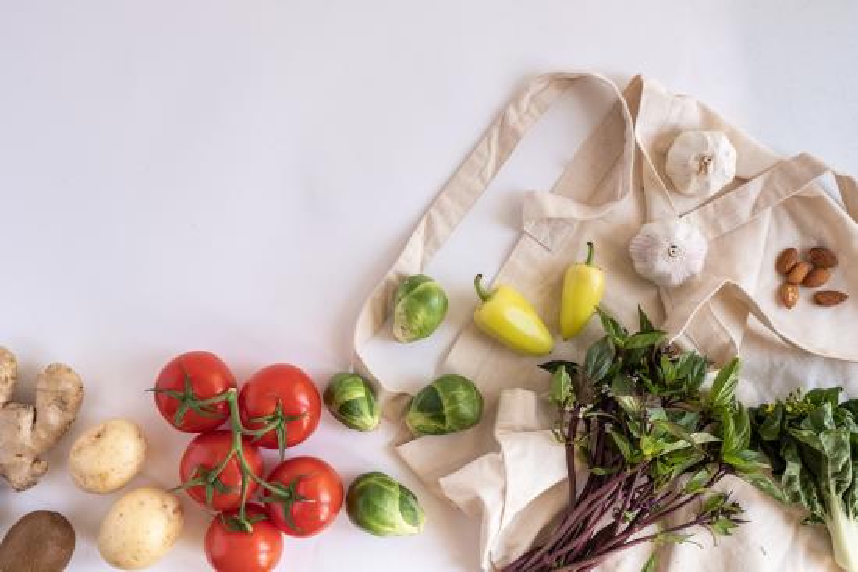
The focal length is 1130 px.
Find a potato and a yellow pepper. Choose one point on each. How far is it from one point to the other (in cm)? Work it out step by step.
Potato: pixel (108, 455), depth ≈ 74.2 cm
Yellow pepper: pixel (581, 295), depth ≈ 78.5 cm
Difference in the image plane ≈ 33.3 cm
Depth difference = 78.5 - 74.2 = 4.3 cm
Straight-line distance = √(difference in the image plane² + depth difference²) = √(33.3² + 4.3²) = 33.6 cm
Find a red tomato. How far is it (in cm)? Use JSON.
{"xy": [194, 387], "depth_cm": 73.9}
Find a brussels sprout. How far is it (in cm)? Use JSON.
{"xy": [384, 507], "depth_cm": 75.2}
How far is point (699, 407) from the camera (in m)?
0.769
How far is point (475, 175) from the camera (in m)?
0.809
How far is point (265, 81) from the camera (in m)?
0.810
